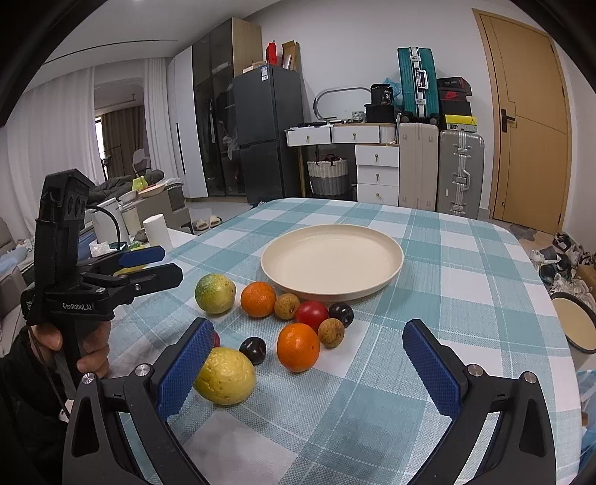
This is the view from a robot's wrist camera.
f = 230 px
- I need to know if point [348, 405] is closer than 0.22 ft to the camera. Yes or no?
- No.
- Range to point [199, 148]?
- 9 ft.
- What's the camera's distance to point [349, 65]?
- 6 ft.
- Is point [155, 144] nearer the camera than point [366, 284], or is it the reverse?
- Point [366, 284].
